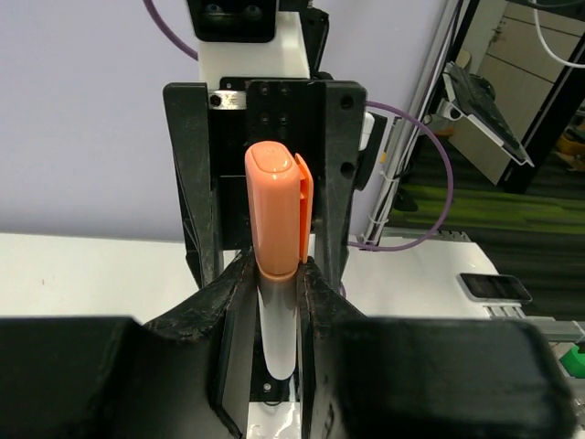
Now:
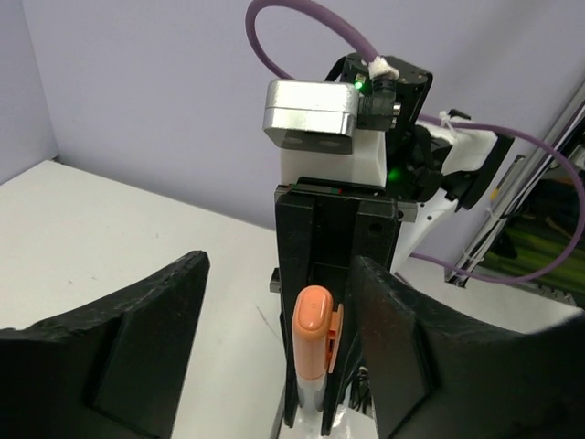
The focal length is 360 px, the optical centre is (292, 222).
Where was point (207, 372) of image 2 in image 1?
hidden
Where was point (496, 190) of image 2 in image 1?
[384, 154]
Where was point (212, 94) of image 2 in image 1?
[69, 109]
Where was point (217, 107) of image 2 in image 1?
[79, 122]
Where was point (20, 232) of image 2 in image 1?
out of view
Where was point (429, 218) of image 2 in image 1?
hidden
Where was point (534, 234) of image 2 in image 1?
[427, 185]
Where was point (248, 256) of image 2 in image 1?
[157, 277]
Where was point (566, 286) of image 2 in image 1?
[461, 224]
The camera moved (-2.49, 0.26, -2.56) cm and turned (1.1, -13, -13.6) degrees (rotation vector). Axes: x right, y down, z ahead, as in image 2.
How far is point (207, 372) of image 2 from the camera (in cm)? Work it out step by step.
Match in image 1: hidden, so can't triangulate
Depth ≈ 53.5 cm
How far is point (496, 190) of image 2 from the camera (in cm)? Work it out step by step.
Match in image 1: (384, 154)
Lens distortion: small
Corrected for the turn = (384, 154) rotated by (-1.1, 13, 13.6) degrees = (491, 191)
Shift in x = 491 - 496 = -5 px, too small to triangulate
Depth ≈ 68.5 cm
